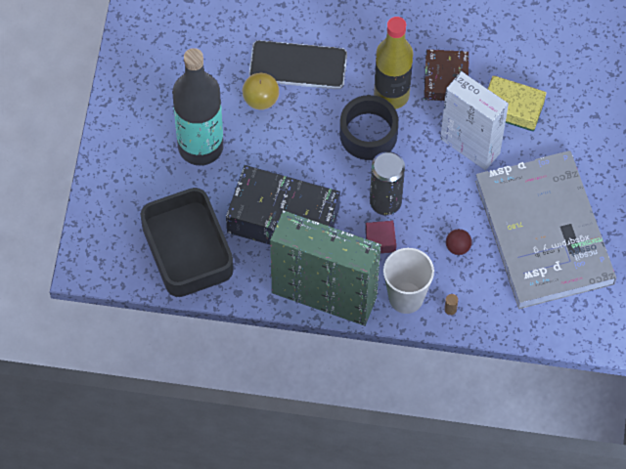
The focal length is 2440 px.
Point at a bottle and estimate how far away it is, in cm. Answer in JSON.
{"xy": [394, 64], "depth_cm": 393.0}
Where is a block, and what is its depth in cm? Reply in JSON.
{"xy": [381, 234], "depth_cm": 393.4}
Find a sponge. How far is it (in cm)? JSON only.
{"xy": [519, 102], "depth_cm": 402.9}
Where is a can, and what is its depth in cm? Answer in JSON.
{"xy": [386, 183], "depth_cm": 386.7}
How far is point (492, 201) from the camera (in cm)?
396.2
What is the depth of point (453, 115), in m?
3.936
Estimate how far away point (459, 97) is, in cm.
387.1
